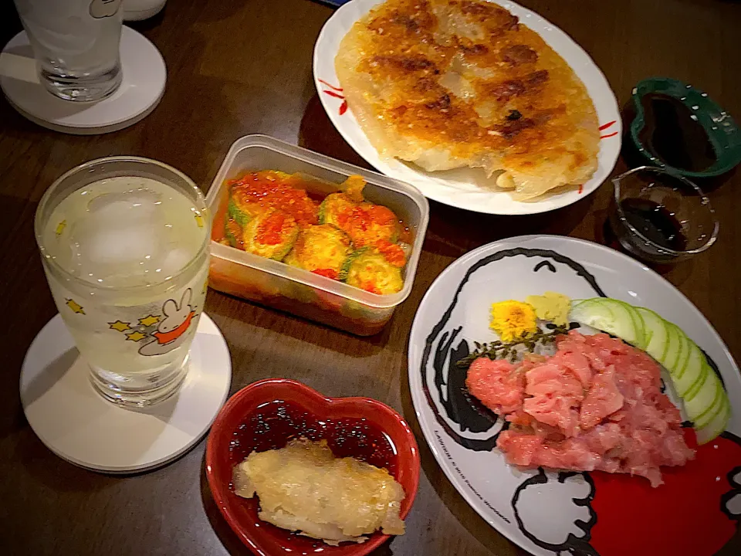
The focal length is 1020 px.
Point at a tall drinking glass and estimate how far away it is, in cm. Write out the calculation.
Location: (127, 270)
Edge pixels: (111, 157), (146, 405)
Apparent size = √((146 - 111)² + (405 - 157)²) = 250 px
True size ≈ 10.8 cm
Distance from the camera = focal length × true size / apparent size = 1020 × 10.8 / 250 = 44.1 cm
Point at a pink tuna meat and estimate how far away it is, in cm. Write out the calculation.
Location: (583, 409)
Edge pixels: (466, 383), (681, 431)
Apparent size = √((681 - 466)² + (431 - 383)²) = 220 px
True size ≈ 11.5 cm
Distance from the camera = focal length × true size / apparent size = 1020 × 11.5 / 220 = 53.3 cm
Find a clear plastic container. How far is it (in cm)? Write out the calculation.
Location: (300, 280)
Edge pixels: (214, 180), (404, 299)
Apparent size = √((404 - 214)² + (299 - 180)²) = 224 px
True size ≈ 11.8 cm
Distance from the camera = focal length × true size / apparent size = 1020 × 11.8 / 224 = 53.7 cm
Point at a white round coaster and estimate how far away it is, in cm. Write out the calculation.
Location: (109, 422)
Edge pixels: (23, 405), (222, 405)
Apparent size = 222 - 23 = 199 px
True size ≈ 9.5 cm
Distance from the camera = focal length × true size / apparent size = 1020 × 9.5 / 199 = 48.7 cm
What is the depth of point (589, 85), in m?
0.66
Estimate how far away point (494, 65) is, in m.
0.65
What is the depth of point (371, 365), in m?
0.54
